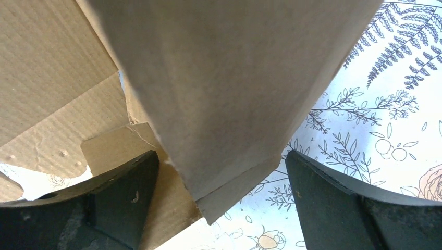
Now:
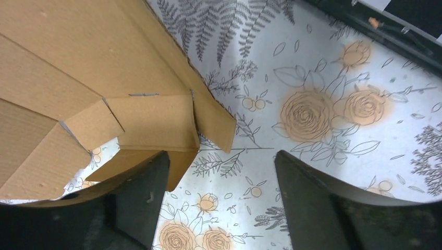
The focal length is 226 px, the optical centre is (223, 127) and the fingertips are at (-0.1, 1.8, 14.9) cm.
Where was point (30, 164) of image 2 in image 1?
[61, 119]
